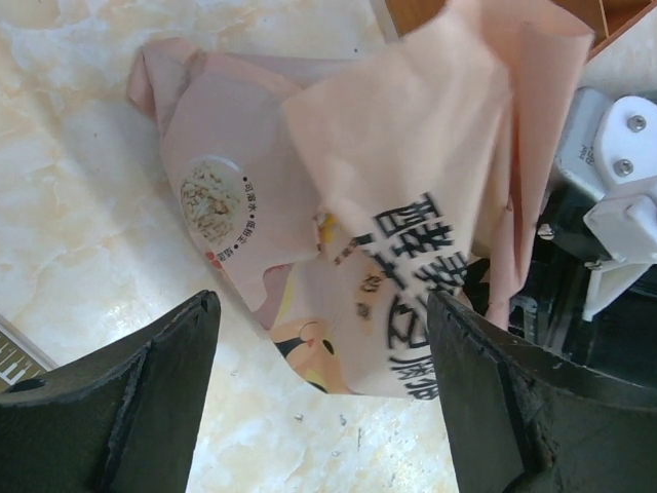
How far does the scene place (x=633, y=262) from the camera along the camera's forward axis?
0.429 feet

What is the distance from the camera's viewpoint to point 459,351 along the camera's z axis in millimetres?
116

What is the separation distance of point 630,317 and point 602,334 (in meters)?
0.013

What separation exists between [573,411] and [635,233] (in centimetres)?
8.1

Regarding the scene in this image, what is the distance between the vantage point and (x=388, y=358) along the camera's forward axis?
0.185 meters

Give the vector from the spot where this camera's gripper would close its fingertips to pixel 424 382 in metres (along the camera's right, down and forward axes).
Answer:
(0.043, 0.039, 0.041)

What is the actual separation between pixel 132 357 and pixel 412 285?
0.103 meters

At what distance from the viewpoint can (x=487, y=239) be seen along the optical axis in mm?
151

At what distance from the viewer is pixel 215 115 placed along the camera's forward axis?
0.187 m

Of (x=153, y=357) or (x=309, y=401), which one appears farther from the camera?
(x=309, y=401)

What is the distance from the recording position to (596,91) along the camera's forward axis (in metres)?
0.151

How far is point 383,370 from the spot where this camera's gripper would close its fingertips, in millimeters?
58

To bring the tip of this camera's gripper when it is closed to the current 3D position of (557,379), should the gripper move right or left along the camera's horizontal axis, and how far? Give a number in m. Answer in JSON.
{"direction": "right", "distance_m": 0.043}

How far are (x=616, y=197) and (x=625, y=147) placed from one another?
0.025 metres

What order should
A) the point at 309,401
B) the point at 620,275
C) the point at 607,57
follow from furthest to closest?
the point at 607,57 > the point at 309,401 > the point at 620,275

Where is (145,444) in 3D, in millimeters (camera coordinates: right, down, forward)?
(-37, 40, 89)

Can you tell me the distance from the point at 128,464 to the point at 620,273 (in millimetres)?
156

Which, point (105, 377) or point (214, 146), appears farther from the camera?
point (214, 146)

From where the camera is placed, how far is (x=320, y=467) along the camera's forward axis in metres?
0.321

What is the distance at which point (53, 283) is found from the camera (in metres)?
0.220

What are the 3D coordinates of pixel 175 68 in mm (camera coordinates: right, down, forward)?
(-78, -90, 222)

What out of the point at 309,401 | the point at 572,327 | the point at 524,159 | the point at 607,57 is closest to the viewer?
the point at 524,159

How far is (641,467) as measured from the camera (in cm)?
5.4

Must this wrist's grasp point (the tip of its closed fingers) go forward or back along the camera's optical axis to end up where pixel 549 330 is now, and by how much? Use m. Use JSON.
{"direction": "forward", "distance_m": 0.032}

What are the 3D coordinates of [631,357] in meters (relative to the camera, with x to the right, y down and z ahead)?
(0.125, 0.046, 0.183)

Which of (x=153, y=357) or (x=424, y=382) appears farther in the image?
(x=424, y=382)

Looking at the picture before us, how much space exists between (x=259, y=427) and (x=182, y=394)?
0.198 m
